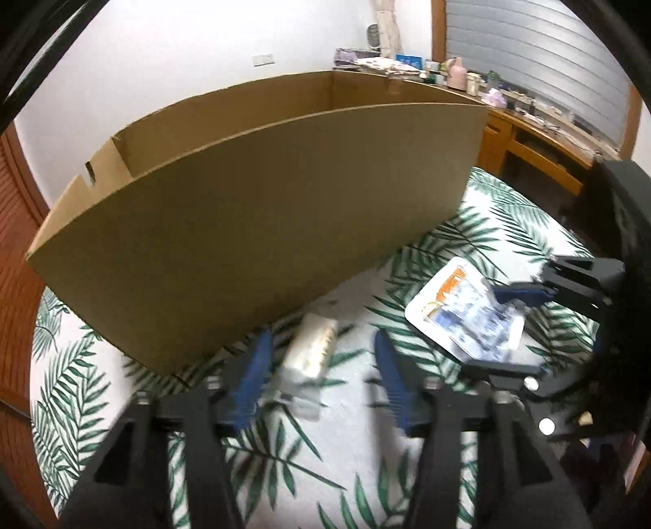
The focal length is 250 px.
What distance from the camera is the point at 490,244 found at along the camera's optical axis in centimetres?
20.5

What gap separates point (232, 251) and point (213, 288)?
0.074 ft

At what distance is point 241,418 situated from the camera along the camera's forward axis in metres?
0.066

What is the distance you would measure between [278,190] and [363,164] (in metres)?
0.046

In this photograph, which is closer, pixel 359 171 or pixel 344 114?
pixel 344 114

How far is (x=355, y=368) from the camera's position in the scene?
14.3 cm

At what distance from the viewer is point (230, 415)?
0.062 m

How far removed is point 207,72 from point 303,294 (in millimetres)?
1924

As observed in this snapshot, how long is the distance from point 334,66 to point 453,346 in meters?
2.327

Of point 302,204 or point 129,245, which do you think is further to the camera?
point 302,204

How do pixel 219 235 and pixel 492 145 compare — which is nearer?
pixel 219 235

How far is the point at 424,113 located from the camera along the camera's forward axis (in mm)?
110

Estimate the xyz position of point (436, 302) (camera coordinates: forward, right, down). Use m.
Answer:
(0.157, 0.077, 0.022)

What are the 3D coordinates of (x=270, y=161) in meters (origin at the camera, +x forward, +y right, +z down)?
(0.086, -0.020, -0.041)

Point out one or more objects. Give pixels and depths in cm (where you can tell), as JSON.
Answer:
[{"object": "small clear-wrapped cream snack", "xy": [311, 345]}, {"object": "big open cardboard box", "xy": [265, 211], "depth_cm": 10.1}, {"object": "leaf-print tablecloth", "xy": [285, 459], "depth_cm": 10.7}, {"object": "wooden desk", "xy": [529, 145]}]

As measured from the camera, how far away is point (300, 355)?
12.3 cm

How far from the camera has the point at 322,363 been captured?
12.7cm

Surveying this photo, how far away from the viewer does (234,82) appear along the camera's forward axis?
53.88 inches
